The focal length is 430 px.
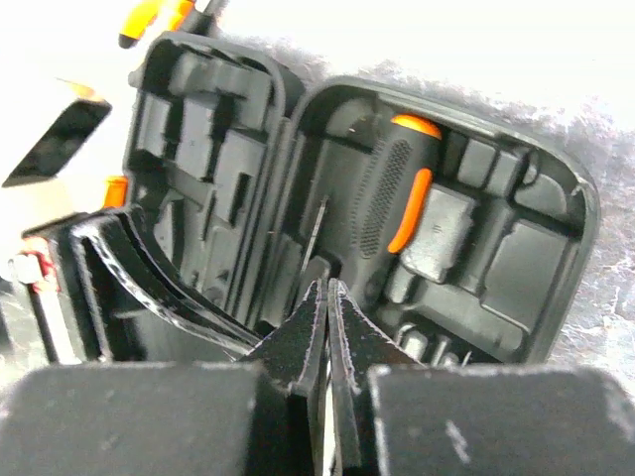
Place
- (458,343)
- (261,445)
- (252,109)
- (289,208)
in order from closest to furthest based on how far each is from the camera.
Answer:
(261,445), (458,343), (289,208), (252,109)

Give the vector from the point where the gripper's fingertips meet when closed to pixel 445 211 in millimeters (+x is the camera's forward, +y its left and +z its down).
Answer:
(22, -48, -28)

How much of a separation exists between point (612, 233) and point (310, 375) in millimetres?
144

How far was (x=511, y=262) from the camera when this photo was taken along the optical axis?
0.16 meters

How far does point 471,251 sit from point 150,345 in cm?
13.7

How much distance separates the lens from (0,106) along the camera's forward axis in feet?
0.49

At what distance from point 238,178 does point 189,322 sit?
0.326 ft

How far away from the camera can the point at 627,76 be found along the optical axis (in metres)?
0.15

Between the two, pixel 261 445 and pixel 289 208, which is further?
pixel 289 208

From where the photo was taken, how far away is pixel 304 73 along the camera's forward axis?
0.24m

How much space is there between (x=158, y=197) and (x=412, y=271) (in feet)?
0.69

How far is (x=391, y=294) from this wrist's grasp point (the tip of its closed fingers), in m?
0.05

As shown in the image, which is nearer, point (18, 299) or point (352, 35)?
point (18, 299)

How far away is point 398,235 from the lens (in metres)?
0.18

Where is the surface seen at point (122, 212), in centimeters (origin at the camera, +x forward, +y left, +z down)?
(18.3, 8.2, -1.1)

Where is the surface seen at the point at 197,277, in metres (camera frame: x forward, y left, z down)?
(0.303, 0.083, 0.027)

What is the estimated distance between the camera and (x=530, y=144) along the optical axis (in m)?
0.15

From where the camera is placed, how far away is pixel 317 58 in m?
0.24

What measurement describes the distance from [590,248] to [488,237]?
3.7 centimetres

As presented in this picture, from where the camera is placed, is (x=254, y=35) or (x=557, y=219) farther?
(x=254, y=35)

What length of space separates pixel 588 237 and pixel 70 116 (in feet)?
0.61

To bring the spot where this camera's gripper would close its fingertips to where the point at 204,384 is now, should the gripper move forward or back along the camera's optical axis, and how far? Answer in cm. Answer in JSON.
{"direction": "back", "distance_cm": 11.6}

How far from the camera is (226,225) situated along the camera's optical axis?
0.871ft

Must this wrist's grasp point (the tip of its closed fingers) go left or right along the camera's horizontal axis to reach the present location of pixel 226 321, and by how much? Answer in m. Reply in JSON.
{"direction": "left", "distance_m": 0.045}

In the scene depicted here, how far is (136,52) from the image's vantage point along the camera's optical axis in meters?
0.35

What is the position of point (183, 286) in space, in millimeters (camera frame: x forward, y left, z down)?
(197, 61, 22)

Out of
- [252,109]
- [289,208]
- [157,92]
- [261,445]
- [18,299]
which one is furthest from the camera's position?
[157,92]
